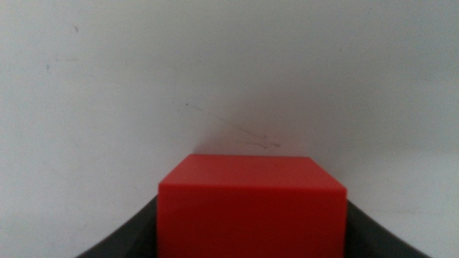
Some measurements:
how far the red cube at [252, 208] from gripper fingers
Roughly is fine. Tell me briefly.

From the end effector fingertips to the red cube at [252, 208] it is 3cm.

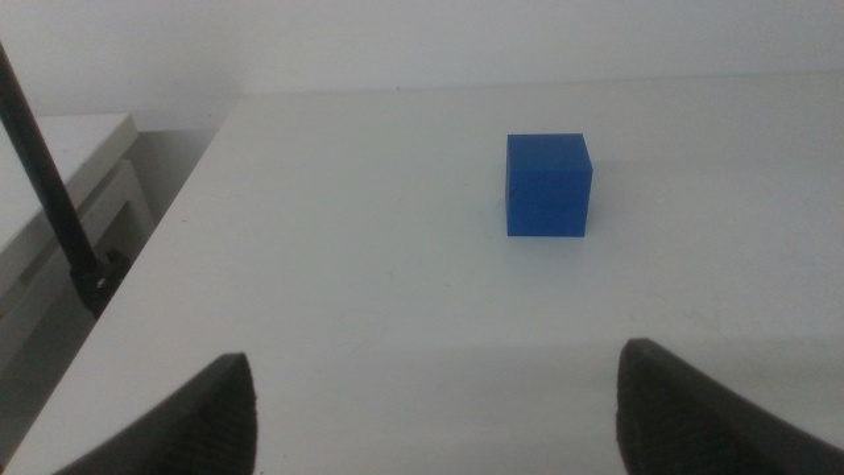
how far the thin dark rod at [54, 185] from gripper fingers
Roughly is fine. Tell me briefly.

From the end effector fingertips to the thin dark rod at [54, 185] it is 38cm.

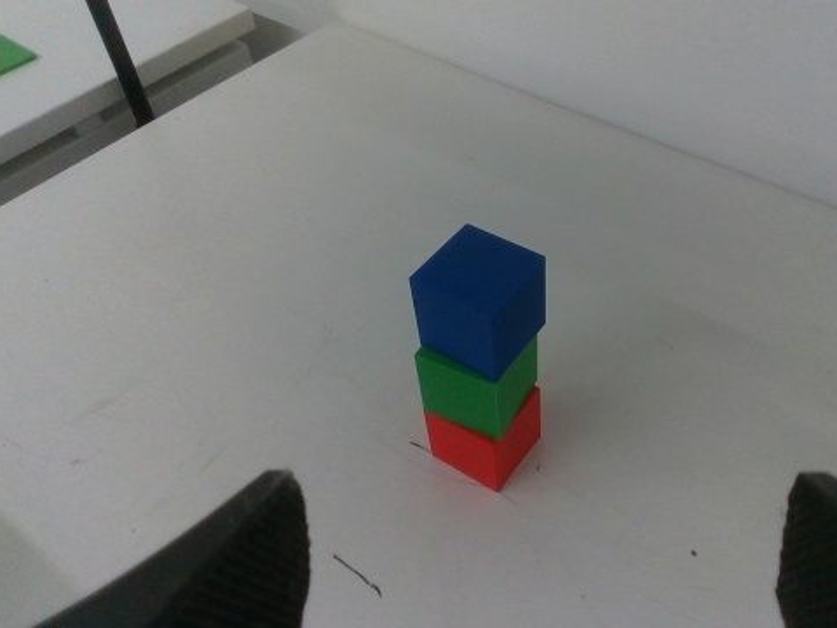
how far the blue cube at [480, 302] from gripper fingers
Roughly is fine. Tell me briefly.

From the end effector fingertips to the blue cube at [480, 302] it is 26cm.

